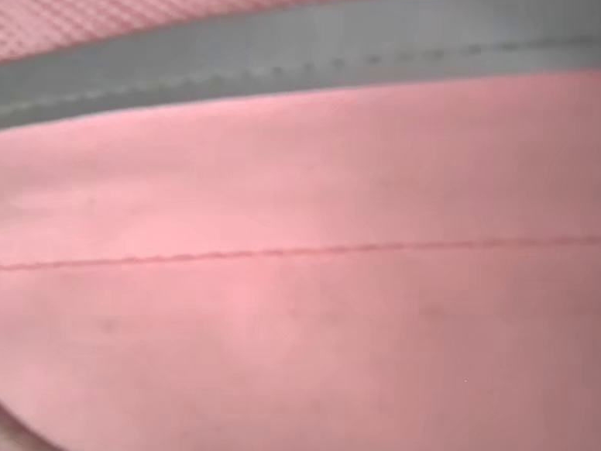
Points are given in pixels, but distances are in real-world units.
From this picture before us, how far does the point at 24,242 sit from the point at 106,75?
2.6 centimetres

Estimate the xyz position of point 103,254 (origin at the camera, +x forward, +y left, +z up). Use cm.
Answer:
(7.0, 2.7, -0.4)

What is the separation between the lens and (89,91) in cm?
6.7

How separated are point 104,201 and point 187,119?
0.02 m

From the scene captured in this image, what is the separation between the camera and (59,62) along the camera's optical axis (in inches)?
2.67

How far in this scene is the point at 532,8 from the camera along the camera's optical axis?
5.5 centimetres

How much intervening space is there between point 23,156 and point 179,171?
2.4cm

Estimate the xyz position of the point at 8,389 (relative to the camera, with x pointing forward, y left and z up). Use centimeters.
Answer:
(7.6, 4.4, -2.3)

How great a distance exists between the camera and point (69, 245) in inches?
2.81

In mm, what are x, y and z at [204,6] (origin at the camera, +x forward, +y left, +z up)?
(64, 12, 25)

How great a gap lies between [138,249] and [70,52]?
0.083ft

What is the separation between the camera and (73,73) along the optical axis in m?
0.07

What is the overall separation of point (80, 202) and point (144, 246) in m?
0.01

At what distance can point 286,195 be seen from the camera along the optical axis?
6.2cm

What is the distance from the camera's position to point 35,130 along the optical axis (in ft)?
0.23

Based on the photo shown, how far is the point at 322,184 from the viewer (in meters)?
0.06

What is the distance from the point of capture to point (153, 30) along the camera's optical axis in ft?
0.21
